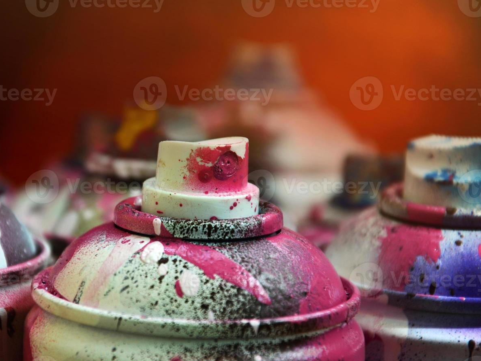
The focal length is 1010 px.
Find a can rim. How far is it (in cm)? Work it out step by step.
Position in the image: (197, 327)
Opposite edges: (34, 300), (349, 320)
Apparent span = sqrt((349 - 34)^2 + (320 - 300)^2) = 316 px
True span: about 6.0 cm
Distance = focal length * true span / apparent span = 1010 * 6.0 / 316 = 19.2 cm
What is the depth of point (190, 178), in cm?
20.6
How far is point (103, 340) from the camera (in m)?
0.193
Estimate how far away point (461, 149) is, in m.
0.236
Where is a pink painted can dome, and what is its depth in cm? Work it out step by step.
Position in the image: (197, 272)
Opposite edges: (43, 272), (355, 292)
Apparent span = sqrt((355 - 43)^2 + (292 - 272)^2) = 313 px
True span: about 6.1 cm
Distance = focal length * true span / apparent span = 1010 * 6.1 / 313 = 19.7 cm
